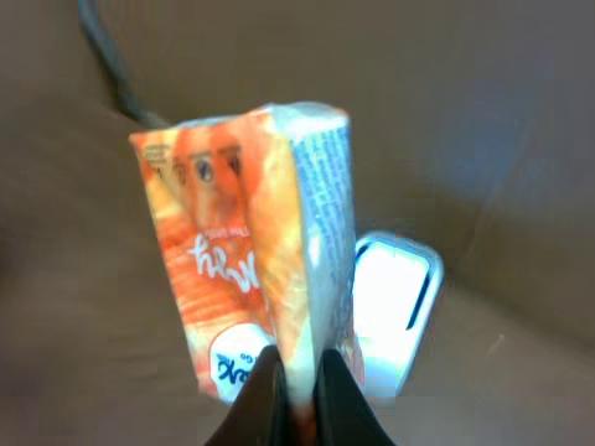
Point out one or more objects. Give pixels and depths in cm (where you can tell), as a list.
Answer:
- orange packet [244, 248]
- white scanner [392, 307]: 35.9 cm

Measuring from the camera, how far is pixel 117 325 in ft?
1.479

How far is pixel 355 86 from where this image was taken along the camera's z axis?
382 mm

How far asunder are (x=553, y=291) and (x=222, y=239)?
0.398m

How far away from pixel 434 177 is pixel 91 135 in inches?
22.78

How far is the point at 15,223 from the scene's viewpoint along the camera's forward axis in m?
0.567

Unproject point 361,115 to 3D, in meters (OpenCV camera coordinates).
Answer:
(0.065, -0.108, 0.401)

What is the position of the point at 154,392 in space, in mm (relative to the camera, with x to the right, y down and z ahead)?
(-140, 166, 399)

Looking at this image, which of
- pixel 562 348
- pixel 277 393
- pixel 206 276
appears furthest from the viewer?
pixel 562 348

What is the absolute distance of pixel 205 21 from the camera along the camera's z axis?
471mm

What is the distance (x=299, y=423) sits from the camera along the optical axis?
8.2 centimetres

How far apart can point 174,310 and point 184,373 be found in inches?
2.98

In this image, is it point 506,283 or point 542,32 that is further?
point 506,283

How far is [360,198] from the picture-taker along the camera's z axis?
490 millimetres

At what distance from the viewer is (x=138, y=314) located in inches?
17.99

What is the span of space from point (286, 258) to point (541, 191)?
0.319 m

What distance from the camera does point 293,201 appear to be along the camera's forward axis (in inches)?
3.12

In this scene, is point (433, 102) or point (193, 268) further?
point (433, 102)
